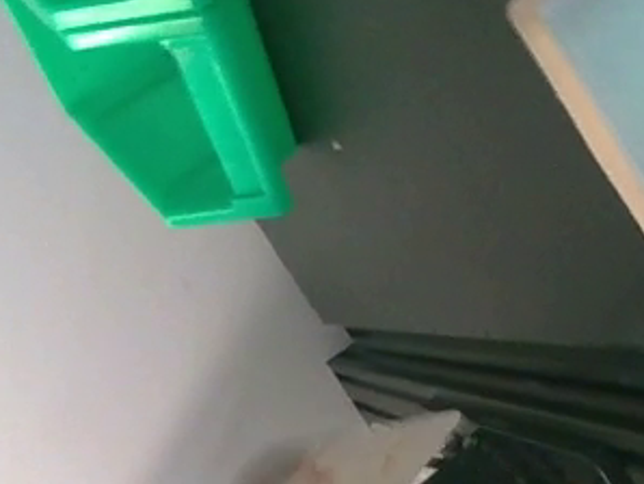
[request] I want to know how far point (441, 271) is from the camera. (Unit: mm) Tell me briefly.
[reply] Point (441, 271) sits 394 mm from the camera.
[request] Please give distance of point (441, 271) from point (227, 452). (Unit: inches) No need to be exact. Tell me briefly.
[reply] Measured in 3D, the distance from point (441, 271) to point (227, 452) is 15 in.
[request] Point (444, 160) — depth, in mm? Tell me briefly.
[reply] From where the picture was taken, point (444, 160) is about 327 mm away.
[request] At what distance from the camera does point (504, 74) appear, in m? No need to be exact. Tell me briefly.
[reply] Looking through the camera, point (504, 74) is about 0.26 m away.
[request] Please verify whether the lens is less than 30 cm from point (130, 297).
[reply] No
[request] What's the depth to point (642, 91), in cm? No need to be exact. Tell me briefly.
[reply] Looking through the camera, point (642, 91) is about 19 cm away.
